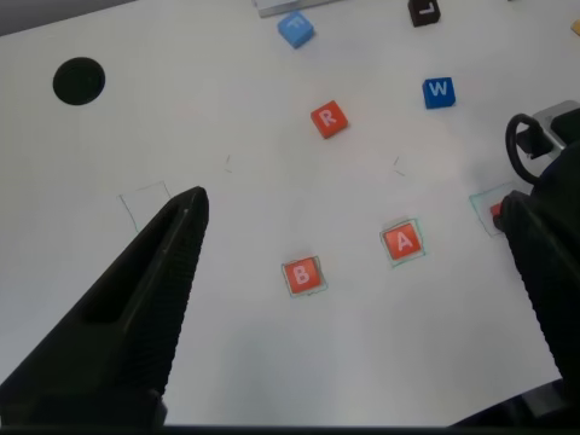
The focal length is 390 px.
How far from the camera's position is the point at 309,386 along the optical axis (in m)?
0.39

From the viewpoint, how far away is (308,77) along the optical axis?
44.6cm

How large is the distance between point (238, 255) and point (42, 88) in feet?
0.97

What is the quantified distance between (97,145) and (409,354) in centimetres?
40.5

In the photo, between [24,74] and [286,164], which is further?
[24,74]

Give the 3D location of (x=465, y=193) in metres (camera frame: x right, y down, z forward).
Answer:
(0.194, -0.026, 0.414)

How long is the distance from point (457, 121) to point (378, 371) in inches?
11.28

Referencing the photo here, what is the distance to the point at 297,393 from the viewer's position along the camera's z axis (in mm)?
392

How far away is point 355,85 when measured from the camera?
1.449ft

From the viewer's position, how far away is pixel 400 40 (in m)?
0.45

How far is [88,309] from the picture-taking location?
0.275 ft

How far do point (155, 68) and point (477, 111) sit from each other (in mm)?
373

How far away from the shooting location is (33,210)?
17.36 inches

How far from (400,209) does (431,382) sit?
0.593 feet

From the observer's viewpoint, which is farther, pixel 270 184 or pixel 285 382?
pixel 270 184

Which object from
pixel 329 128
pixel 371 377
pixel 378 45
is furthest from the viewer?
pixel 378 45

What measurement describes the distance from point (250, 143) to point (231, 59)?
0.10 metres

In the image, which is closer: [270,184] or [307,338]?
[307,338]

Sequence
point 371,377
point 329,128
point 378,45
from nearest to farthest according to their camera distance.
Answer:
point 371,377
point 329,128
point 378,45

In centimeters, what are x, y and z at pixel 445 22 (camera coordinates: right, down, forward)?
(18.5, -23.3, 44.8)

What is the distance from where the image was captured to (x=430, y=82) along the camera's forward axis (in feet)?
1.38

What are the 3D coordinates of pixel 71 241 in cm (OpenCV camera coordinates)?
(-23.1, 2.5, 43.3)

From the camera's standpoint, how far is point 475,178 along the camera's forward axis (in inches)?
16.38
